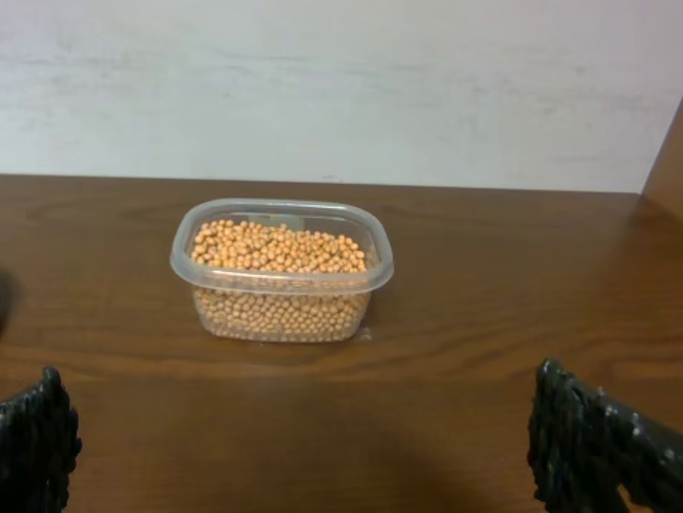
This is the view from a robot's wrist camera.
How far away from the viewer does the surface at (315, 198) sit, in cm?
58.8 centimetres
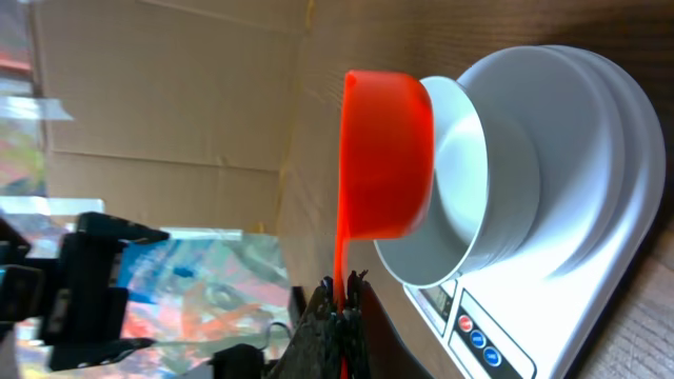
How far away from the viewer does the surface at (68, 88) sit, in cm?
80.6 centimetres
